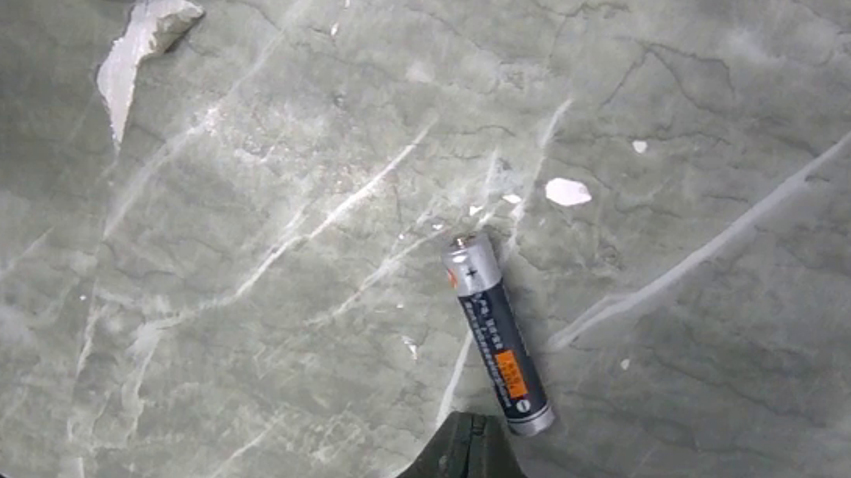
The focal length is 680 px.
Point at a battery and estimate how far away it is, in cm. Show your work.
Position in the image: (498, 333)
Endpoints: (461, 236), (534, 435)
Span in the image = √((534 − 461)² + (435 − 236)²) = 212 px
Actual span ≈ 4.5 cm
Depth = focal length × actual span / span in the image = 680 × 4.5 / 212 = 14.4 cm
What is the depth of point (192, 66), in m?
0.126
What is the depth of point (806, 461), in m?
0.146
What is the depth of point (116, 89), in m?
0.129
